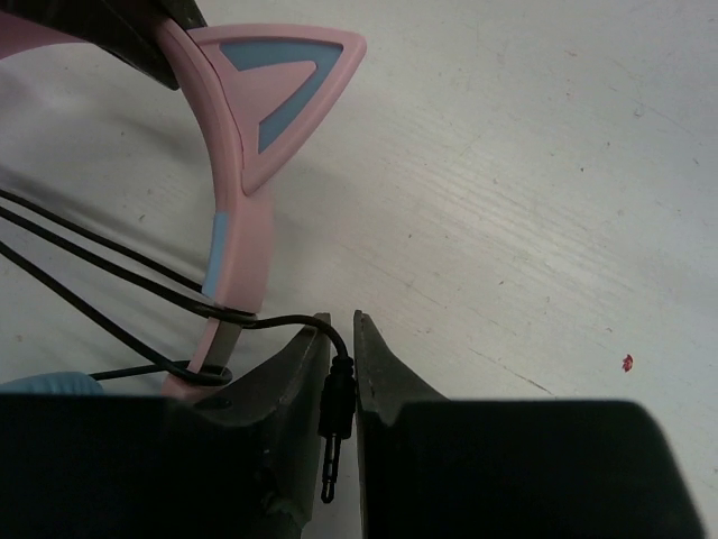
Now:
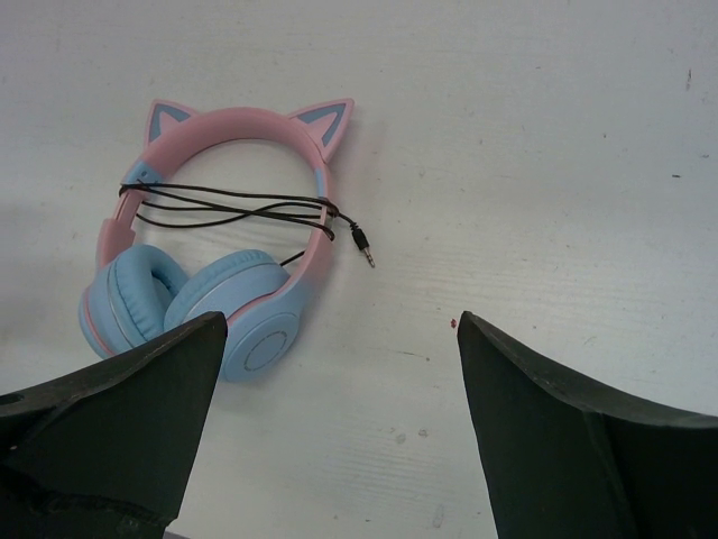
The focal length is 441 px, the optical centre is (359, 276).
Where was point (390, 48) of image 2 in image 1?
out of view
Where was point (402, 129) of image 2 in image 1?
[624, 39]
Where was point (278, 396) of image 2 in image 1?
hidden
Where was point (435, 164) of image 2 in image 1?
[663, 108]
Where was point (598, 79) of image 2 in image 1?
out of view
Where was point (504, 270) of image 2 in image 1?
out of view
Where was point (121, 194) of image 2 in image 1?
out of view
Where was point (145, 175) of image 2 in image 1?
out of view
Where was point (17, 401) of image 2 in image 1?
on the gripper
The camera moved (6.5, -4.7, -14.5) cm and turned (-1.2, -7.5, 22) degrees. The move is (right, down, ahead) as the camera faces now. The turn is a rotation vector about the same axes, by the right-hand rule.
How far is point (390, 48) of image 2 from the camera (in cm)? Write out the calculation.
Same point in image 1: out of view, so can't triangulate
Depth by eye ~ 34.3 cm
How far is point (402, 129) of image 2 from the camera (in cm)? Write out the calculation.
Same point in image 1: (624, 39)
Lens distortion: small
Without the rotation = (624, 39) rotated by (1.2, 7.5, -22) degrees = (588, -94)
Parallax in y = -94 - 129 = -223 px
Pixels from centre = -94 - 276 = -370 px
Depth = (focal length * move down - pixels from centre * move ahead) / parallax = (441 * (-4.7) - (-370) * (-14.5)) / (-223) = (-2072.7 - 5365) / (-223) = -7437.7 / (-223) = 33.4 cm
